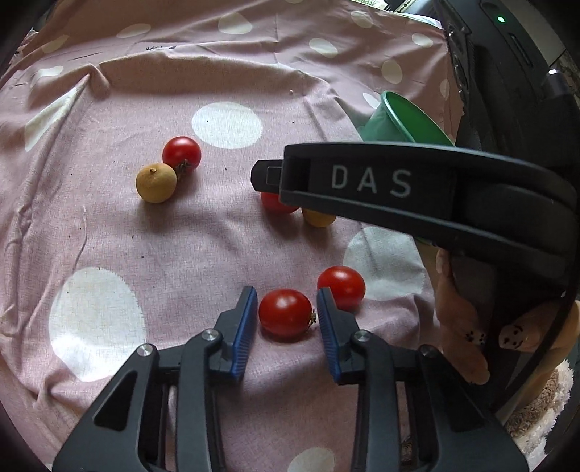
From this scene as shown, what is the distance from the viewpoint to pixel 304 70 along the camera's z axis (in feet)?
0.98

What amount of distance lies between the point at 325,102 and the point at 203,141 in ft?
0.46

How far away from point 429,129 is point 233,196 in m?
0.31

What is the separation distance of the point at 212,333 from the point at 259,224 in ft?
0.28

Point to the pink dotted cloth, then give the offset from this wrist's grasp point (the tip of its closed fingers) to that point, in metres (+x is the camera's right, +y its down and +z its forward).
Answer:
[218,236], offset (-0.045, -0.036, 0.004)

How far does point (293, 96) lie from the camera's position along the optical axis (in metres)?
0.23

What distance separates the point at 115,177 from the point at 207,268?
3.83 inches

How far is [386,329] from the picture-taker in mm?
116

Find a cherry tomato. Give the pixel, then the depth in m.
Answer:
(285, 314), 0.107 m

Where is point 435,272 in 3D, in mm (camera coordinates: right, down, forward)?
(163, 39, 210)

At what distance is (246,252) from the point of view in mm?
138

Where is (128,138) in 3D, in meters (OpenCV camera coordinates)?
(-0.132, -0.081, 0.132)

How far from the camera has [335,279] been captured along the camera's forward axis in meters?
0.13

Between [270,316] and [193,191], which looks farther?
[193,191]

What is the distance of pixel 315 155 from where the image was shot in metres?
0.05

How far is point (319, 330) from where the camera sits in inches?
4.72

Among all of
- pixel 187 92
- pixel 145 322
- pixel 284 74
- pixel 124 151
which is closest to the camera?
pixel 145 322

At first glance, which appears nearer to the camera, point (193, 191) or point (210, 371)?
point (210, 371)

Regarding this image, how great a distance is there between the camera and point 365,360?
6.7cm
